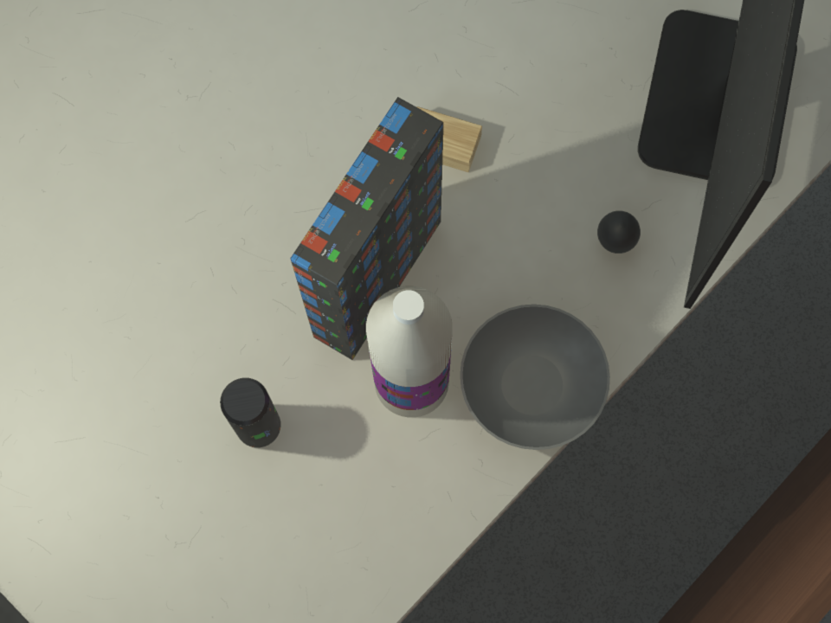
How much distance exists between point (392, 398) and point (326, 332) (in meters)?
0.11

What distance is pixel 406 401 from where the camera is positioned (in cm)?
154.0

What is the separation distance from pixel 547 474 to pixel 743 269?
51.3 cm

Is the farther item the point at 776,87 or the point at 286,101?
the point at 286,101

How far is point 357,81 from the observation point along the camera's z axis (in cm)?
174.1

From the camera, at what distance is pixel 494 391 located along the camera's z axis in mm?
1622

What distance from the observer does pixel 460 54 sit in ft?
5.74

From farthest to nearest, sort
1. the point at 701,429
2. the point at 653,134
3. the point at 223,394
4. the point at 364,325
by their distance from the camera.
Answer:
the point at 701,429
the point at 653,134
the point at 364,325
the point at 223,394

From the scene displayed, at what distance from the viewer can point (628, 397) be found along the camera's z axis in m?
2.40

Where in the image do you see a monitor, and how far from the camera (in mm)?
(743, 120), 1400 mm

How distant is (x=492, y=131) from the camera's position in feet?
5.64

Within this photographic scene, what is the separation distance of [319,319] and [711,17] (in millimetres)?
649

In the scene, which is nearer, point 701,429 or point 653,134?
point 653,134

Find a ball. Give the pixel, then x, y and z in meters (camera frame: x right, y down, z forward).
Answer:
(619, 232), at (0.240, -0.093, 1.629)

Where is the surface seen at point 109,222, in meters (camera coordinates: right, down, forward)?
(-0.373, -0.108, 1.690)

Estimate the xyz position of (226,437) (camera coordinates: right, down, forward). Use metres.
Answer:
(-0.220, 0.147, 1.614)

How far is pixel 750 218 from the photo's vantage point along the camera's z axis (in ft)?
5.53

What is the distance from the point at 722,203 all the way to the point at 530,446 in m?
0.35

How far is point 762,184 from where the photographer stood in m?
1.20
